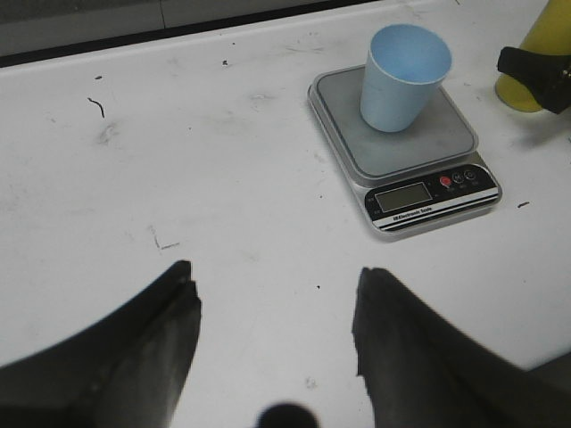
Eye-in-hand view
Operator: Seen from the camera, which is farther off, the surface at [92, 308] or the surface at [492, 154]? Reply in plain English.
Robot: I think the surface at [492, 154].
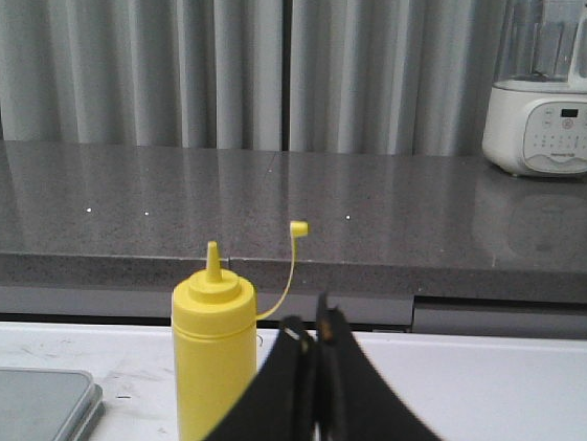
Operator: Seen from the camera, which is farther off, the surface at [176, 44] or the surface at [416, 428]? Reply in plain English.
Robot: I think the surface at [176, 44].
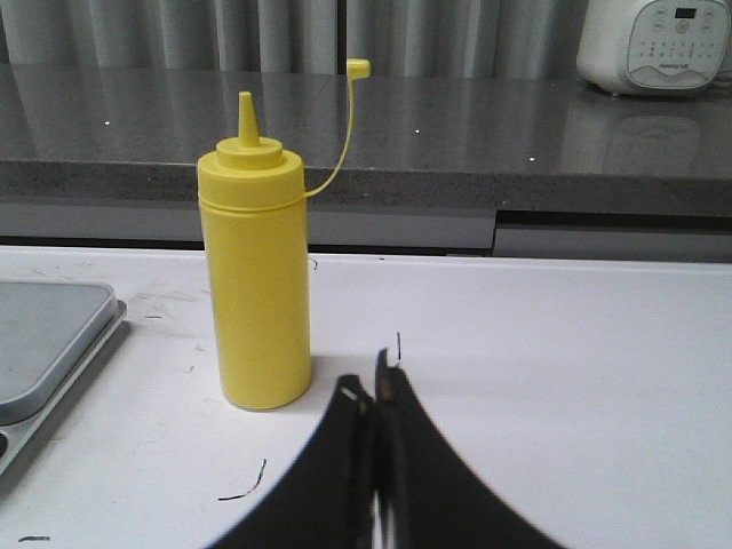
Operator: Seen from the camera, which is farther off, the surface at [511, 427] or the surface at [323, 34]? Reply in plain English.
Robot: I think the surface at [323, 34].
